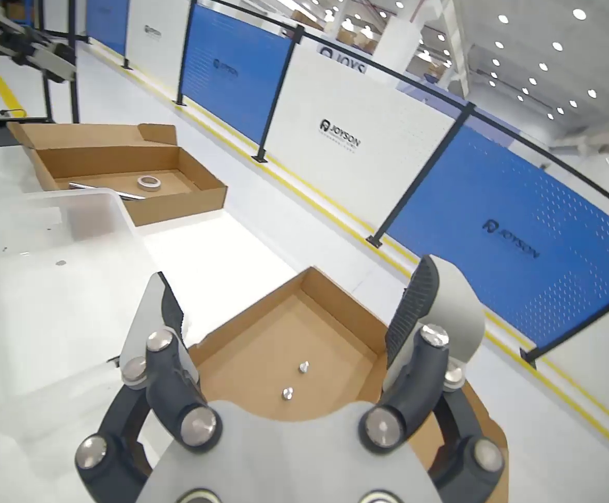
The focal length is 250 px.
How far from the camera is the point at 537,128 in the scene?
481.4 cm

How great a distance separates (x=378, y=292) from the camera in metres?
1.617

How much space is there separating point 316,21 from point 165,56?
3.472 m

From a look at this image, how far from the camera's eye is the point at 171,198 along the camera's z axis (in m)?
0.500

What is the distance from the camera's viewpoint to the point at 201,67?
2.421 m

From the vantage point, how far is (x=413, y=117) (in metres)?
1.699

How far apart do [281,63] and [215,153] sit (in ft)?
3.099

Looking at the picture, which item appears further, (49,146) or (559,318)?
(559,318)

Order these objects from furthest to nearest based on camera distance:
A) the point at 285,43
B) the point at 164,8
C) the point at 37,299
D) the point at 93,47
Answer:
the point at 93,47 → the point at 164,8 → the point at 285,43 → the point at 37,299

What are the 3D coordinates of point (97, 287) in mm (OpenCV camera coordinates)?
(-308, 56, 358)

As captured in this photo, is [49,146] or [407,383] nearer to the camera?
[407,383]

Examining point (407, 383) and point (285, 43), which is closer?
point (407, 383)

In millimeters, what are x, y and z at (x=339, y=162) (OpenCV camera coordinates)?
(269, -701, 2021)

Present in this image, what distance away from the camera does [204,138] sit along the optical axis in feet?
7.262

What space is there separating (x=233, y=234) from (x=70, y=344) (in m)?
0.338

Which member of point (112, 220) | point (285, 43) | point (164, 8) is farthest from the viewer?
point (164, 8)

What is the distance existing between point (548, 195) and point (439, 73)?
4956mm

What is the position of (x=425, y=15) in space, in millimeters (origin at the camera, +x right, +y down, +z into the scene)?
(1687, -3265, 3181)

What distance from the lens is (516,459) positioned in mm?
1065

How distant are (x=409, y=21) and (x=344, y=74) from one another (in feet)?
8.171

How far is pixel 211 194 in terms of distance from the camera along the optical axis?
22.75 inches

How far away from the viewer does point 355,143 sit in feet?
6.258

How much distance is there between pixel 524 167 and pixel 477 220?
0.404m
